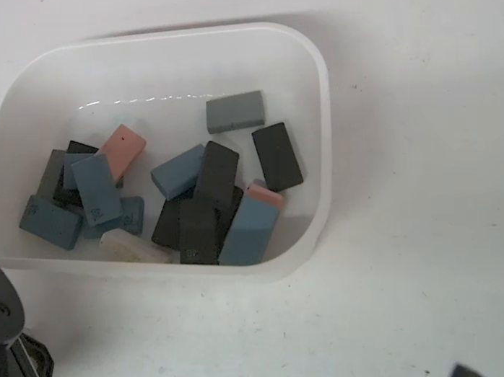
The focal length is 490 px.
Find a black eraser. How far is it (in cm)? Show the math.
Pixel: (269, 139)
Opposite edges: (266, 127), (286, 188)
Size in the image = sqrt((286 - 266)**2 + (188 - 127)**2) = 64 px
True size ~ 4.5 cm
Distance from the camera = focal length * true size / size in the image = 490 * 4.5 / 64 = 34.5 cm
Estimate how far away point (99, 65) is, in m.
0.396
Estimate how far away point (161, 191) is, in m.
0.355
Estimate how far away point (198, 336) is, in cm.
31.5
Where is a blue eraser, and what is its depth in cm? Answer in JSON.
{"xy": [173, 175], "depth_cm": 35.3}
